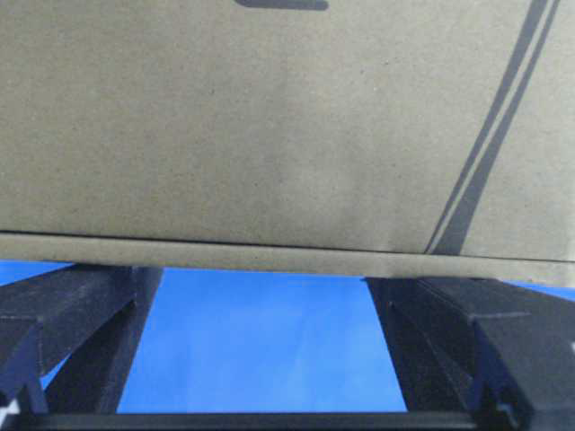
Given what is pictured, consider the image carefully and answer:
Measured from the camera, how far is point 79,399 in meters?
0.123

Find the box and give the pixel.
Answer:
[225,118]

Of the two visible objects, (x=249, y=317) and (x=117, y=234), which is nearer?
(x=117, y=234)

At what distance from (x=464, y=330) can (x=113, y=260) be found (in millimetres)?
63

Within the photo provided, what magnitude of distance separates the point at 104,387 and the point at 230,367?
8.90 inches

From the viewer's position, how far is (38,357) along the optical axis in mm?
92

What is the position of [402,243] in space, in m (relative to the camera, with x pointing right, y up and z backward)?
(0.023, -0.006, -0.105)

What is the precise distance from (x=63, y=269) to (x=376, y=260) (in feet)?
0.214

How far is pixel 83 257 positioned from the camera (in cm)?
10.4

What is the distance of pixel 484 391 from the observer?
90mm

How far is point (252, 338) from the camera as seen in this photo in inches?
13.60

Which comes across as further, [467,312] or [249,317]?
[249,317]

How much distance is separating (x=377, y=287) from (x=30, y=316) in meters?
0.086

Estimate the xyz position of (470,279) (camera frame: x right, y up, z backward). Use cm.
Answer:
(3.8, -1.3, -11.1)

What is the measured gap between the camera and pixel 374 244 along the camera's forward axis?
0.105 m

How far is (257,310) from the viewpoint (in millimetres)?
347

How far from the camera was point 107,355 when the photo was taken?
5.15 inches

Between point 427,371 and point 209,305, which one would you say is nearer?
point 427,371
